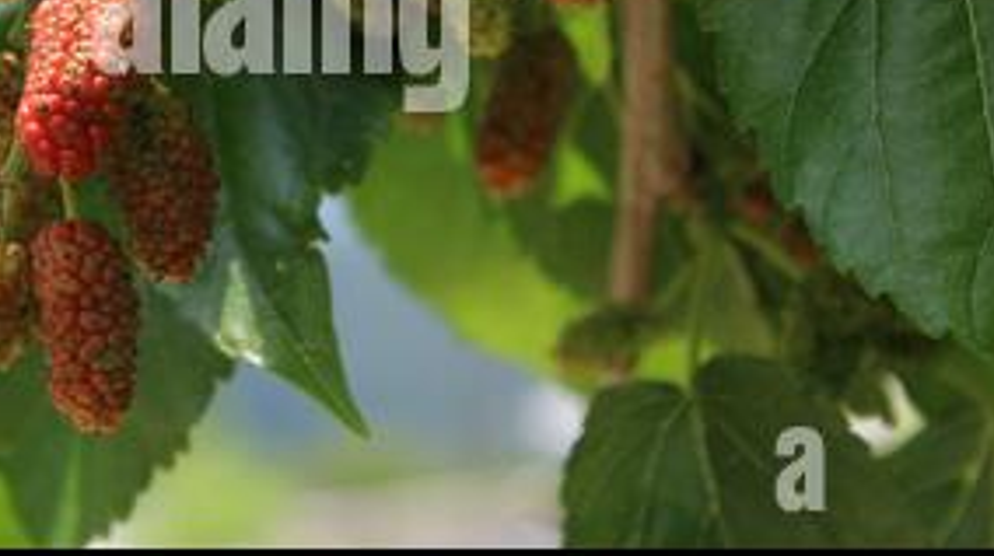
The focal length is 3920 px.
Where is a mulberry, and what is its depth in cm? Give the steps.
Position in the image: (85, 323)
Opposite edges: (71, 222), (103, 431)
Apparent size = sqrt((103 - 71)**2 + (431 - 222)**2) = 211 px
Real size ~ 2.3 cm
Depth = focal length * real size / apparent size = 3920 * 2.3 / 211 = 42.7 cm
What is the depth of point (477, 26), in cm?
48.5
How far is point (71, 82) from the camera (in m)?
0.43
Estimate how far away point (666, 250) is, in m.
0.59
